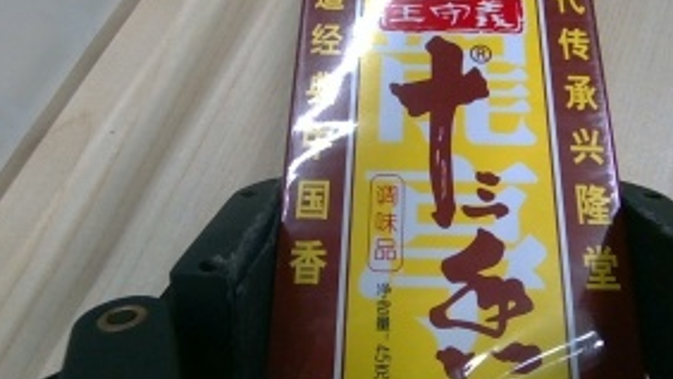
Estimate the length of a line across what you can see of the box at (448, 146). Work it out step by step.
Real size ≈ 5.1 cm
Edge pixels: (289, 146), (612, 146)
Size in pixels = 612 − 289 = 323 px
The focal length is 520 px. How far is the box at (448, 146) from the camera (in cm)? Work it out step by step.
Depth = focal length × real size ÷ size in pixels = 520 × 5.1 ÷ 323 = 8.2 cm
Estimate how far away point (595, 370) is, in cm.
7.1
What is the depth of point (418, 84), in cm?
8.6
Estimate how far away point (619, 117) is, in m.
0.123
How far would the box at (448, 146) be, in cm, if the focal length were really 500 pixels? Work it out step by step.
Depth = focal length × real size ÷ size in pixels = 500 × 5.1 ÷ 323 = 7.9 cm
